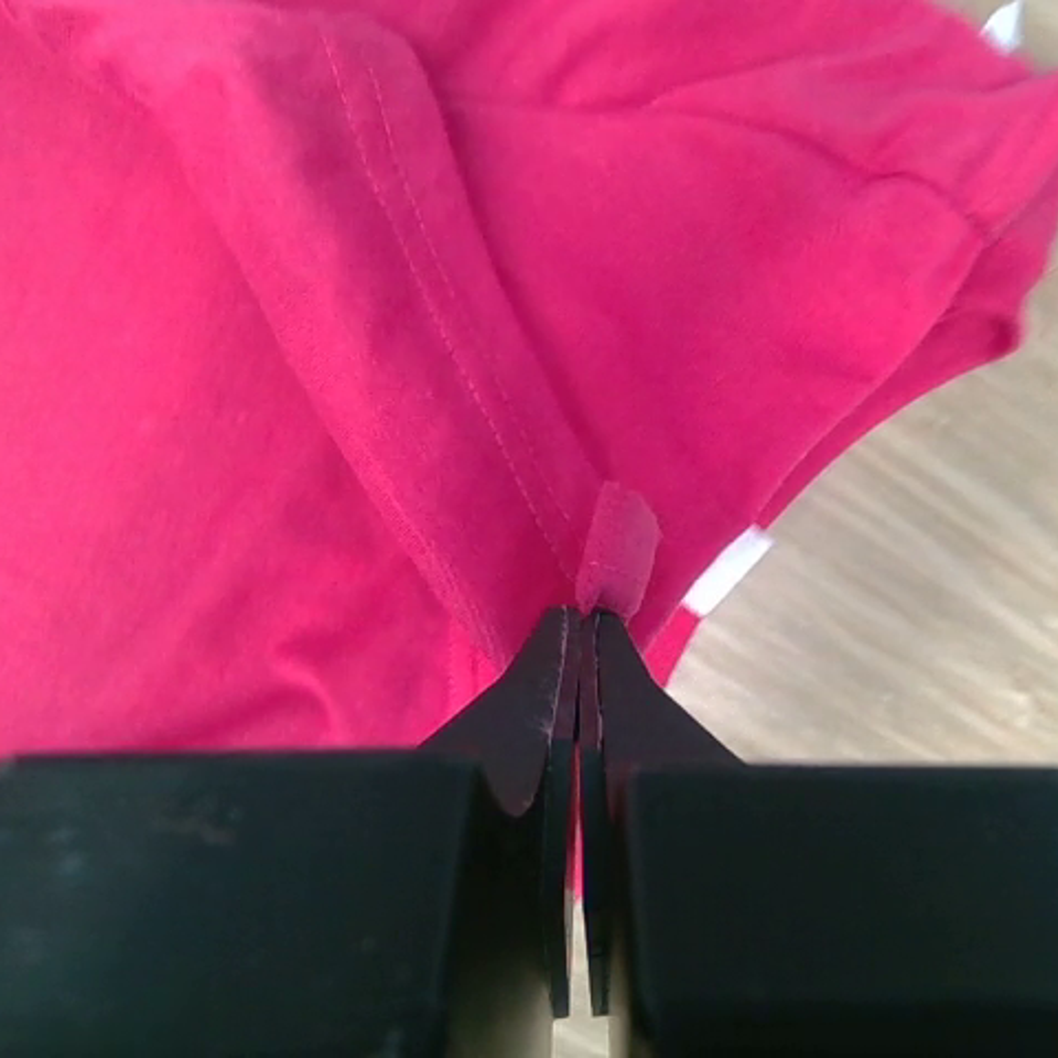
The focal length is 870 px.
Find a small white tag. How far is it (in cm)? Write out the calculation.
Position in the image: (752, 545)
Edge pixels: (691, 609), (763, 531)
Size in pixels = sqrt((763 - 691)^2 + (609 - 531)^2) = 106 px
True size: about 2.8 cm
Distance = focal length * true size / size in pixels = 870 * 2.8 / 106 = 23.0 cm
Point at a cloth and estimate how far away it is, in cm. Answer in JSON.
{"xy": [336, 340], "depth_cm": 18.0}
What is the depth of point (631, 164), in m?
0.207
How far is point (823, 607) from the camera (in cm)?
24.0
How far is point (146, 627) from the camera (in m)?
0.224
